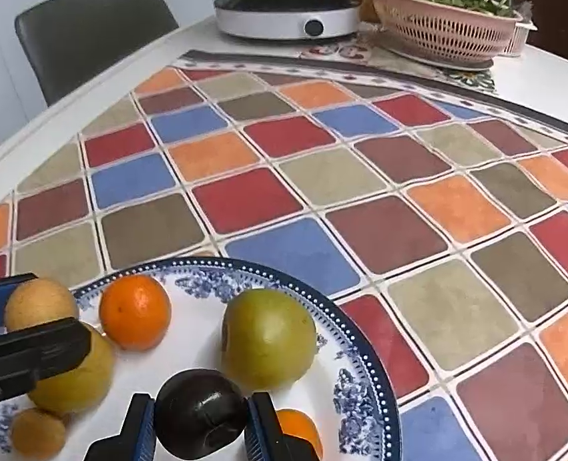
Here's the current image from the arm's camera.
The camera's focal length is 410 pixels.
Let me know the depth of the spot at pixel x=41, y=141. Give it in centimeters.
41.4 centimeters
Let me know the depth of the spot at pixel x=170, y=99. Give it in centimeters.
46.4 centimeters
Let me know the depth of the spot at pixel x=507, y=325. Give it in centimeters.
22.8 centimeters
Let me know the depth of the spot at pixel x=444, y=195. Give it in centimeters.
31.9 centimeters
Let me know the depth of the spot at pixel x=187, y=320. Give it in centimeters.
22.3 centimeters
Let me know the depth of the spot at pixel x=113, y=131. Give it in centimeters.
41.2 centimeters
